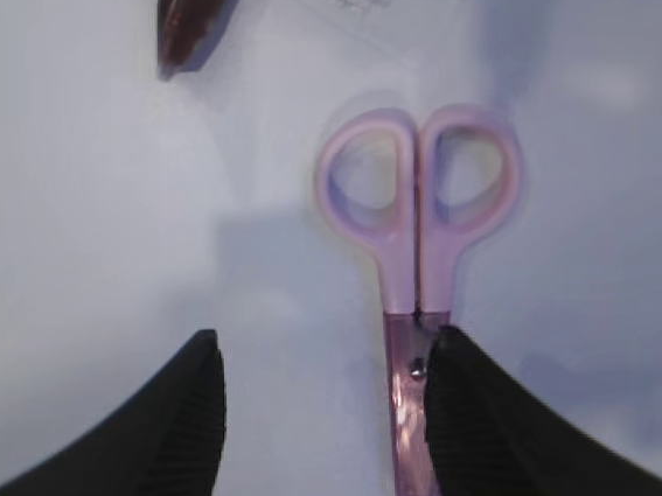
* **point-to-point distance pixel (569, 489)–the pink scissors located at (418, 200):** 0.095 metres
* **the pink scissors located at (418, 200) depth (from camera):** 0.153 metres
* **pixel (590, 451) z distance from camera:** 0.076 metres
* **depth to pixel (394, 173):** 0.153 metres
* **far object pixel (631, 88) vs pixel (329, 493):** pixel (329, 493)
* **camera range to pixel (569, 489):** 0.067 metres
